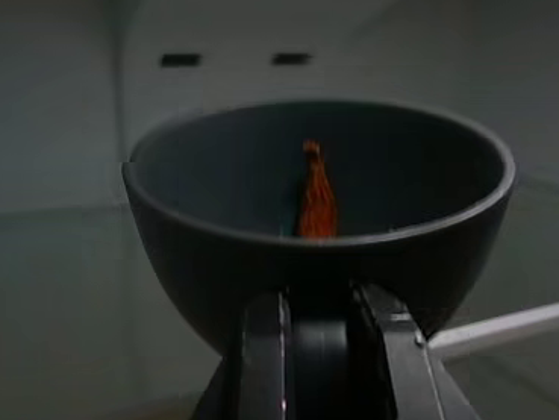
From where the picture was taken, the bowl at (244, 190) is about 19.1 centimeters away.
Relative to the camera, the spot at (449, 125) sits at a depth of 16.5 centimeters.
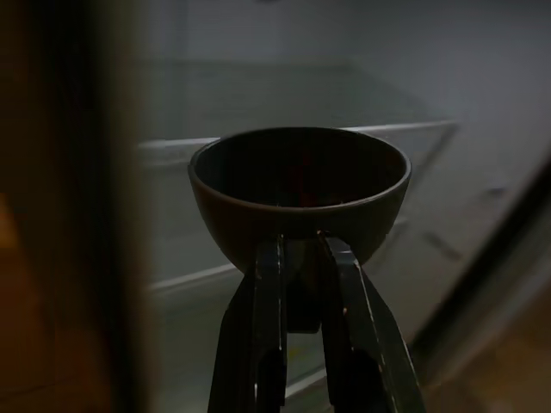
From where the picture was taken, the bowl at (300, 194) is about 19.1 centimeters away.
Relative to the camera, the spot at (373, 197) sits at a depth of 11.2 centimeters.
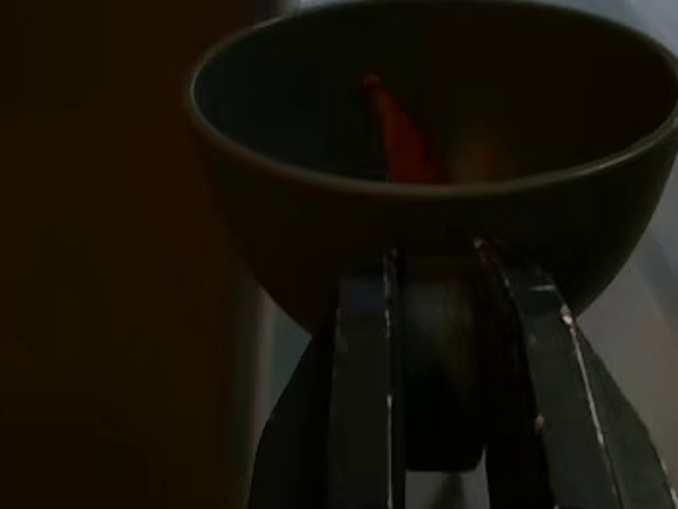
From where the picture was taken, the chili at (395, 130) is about 18.8 centimeters away.
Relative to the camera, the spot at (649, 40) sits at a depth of 14.8 centimeters.
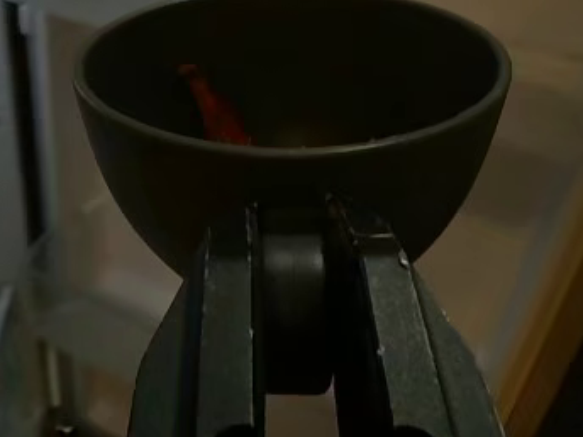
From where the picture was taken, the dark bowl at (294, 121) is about 18.9 centimeters away.
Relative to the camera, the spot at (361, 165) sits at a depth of 10.7 centimeters.
